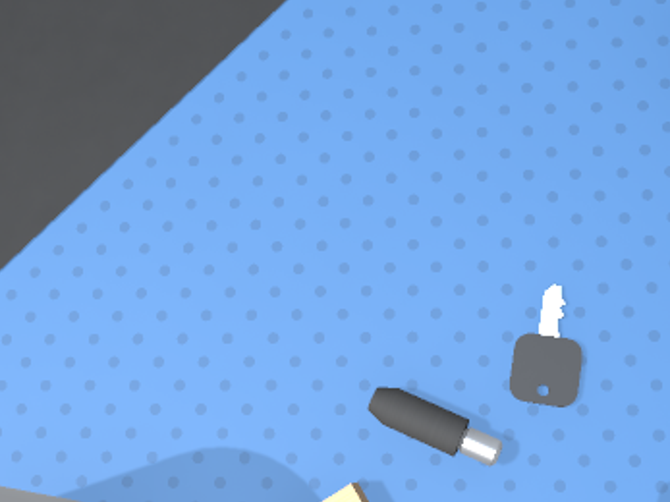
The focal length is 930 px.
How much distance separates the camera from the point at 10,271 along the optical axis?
0.374 metres

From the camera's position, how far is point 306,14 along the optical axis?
372 millimetres

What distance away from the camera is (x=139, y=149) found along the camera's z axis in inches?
14.72

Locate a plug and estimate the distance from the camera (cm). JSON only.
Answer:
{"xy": [433, 425], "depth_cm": 31.6}

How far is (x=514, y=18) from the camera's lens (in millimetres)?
355

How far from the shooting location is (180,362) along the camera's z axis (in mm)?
353

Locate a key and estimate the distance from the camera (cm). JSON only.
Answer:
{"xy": [547, 360], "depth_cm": 32.4}

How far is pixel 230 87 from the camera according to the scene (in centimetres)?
37.2

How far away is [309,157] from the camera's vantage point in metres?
0.360

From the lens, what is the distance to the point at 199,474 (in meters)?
0.343
